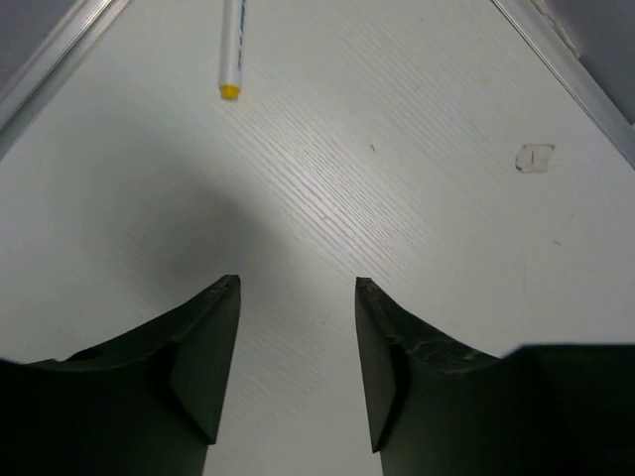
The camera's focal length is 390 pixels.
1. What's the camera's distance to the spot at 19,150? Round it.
24 centimeters
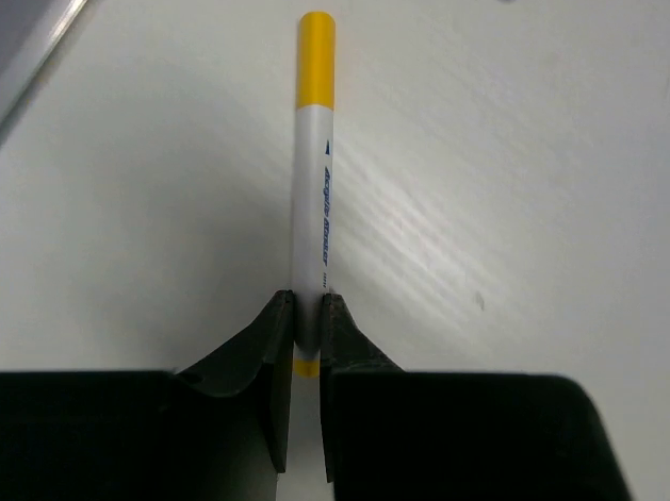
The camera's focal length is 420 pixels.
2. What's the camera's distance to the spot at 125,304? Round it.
15 centimeters
